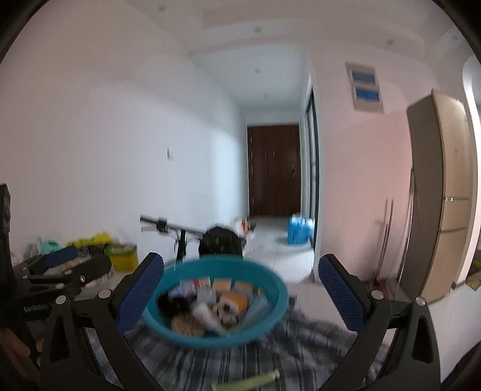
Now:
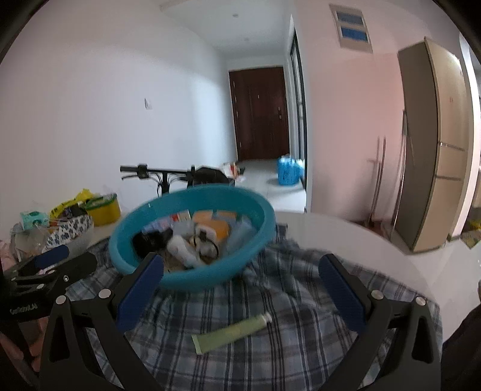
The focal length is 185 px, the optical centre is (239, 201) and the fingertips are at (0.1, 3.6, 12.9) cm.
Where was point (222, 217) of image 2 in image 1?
[241, 290]
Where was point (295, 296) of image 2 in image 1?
[299, 358]
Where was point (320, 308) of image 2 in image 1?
[319, 367]
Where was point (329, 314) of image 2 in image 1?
[326, 372]
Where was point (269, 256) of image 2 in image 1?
[279, 324]
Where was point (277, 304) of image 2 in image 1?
[284, 364]
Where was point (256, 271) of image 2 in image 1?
[268, 337]
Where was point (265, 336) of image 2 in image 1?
[273, 388]
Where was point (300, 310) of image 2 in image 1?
[302, 369]
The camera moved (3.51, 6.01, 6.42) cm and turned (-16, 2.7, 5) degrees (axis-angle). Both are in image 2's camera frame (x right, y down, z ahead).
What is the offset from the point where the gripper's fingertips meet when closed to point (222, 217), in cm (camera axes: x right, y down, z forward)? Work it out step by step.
In image 1: (241, 290)
Lens distortion: too large to triangulate
Depth by eye ≈ 38.6 cm
Right of the camera ≈ -3.6 cm
Down from the camera ≈ 3.5 cm
From the fingertips = (right, down, depth) - fingertips = (-3.6, 3.5, 38.6) - (0.1, 3.6, 12.9) = (-3.7, -0.1, 25.7) cm
Between the fingers? no
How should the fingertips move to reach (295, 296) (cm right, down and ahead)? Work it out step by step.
In image 1: (299, 358)
Lens distortion: too large to triangulate
Depth by eye ≈ 25.3 cm
Right of the camera ≈ 8.8 cm
Down from the camera ≈ 15.0 cm
From the fingertips = (right, down, depth) - fingertips = (8.8, 15.0, 25.3) - (0.1, 3.6, 12.9) = (8.7, 11.4, 12.4) cm
Between the fingers? no
